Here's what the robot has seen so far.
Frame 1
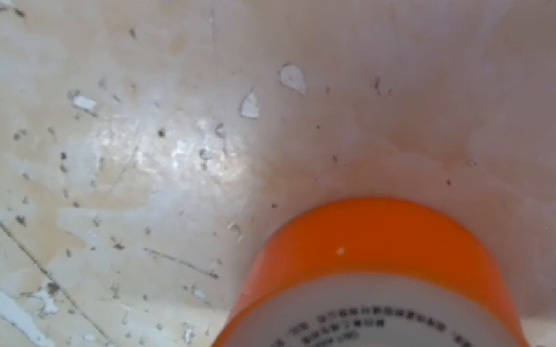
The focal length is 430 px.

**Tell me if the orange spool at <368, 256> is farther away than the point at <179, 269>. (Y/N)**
N

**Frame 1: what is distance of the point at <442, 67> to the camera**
84 millimeters

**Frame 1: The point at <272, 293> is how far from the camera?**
81 millimeters

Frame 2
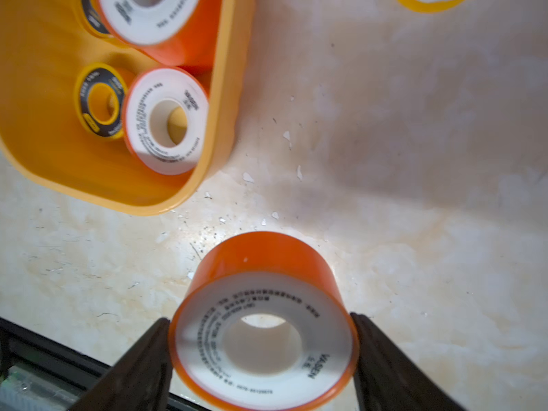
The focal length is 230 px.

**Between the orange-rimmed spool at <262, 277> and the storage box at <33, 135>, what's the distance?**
199 millimeters

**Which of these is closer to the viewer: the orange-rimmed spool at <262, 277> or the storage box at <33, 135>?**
The orange-rimmed spool

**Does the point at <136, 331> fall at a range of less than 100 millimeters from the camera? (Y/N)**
N

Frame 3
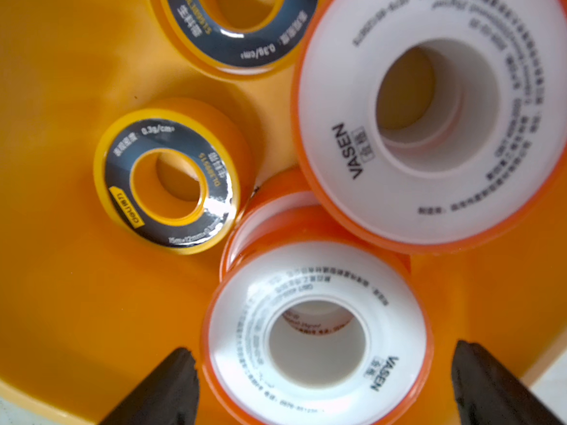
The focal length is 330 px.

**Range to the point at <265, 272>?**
103 millimeters

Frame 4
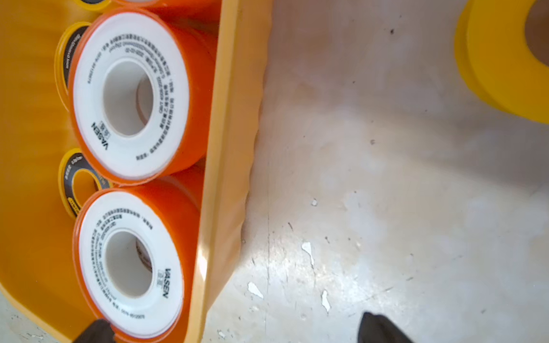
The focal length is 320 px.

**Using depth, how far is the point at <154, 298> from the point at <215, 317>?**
69 millimeters

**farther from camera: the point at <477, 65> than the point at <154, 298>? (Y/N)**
N

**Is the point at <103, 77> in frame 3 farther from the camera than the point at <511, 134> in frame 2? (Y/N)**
N

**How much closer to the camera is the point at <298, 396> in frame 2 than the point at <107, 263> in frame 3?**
49 millimeters

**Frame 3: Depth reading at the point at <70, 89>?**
114 millimeters

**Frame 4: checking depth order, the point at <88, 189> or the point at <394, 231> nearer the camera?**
The point at <394, 231>

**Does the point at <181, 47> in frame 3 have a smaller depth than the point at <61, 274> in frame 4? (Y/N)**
Y

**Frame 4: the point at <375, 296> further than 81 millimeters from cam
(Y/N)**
Y

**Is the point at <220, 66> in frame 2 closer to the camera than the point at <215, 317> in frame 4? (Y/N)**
Y

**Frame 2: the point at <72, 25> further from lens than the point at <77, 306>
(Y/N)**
N

